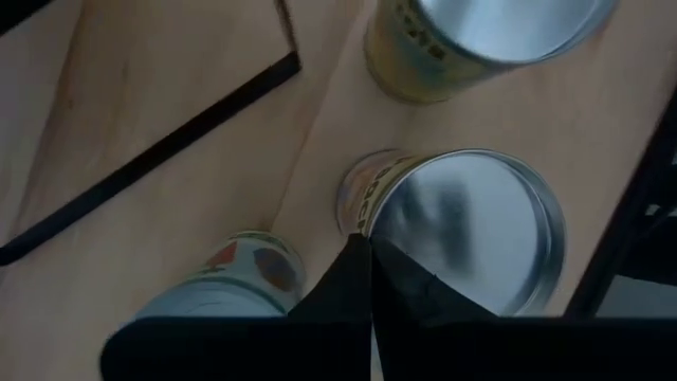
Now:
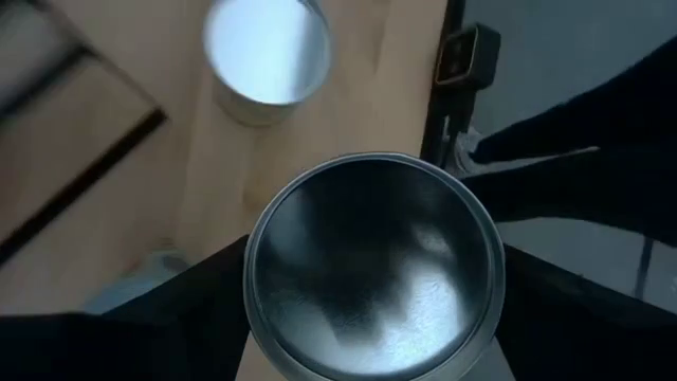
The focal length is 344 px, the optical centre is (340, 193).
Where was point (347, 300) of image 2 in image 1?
moved
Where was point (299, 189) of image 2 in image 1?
moved
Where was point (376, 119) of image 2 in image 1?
[570, 119]
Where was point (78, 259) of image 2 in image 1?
[167, 221]
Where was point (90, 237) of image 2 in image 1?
[184, 198]
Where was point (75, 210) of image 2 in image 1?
[175, 162]
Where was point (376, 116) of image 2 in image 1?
[571, 116]
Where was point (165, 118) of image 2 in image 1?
[299, 69]
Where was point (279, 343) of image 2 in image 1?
moved
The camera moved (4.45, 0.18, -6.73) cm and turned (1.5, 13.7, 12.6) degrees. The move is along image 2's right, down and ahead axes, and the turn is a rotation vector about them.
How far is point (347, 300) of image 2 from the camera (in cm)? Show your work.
Same point in image 1: it moved, so can't triangulate
Depth by eye ~ 8.1 cm
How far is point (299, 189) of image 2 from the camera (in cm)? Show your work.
Same point in image 1: it moved, so can't triangulate
Depth by eye ~ 8.5 cm
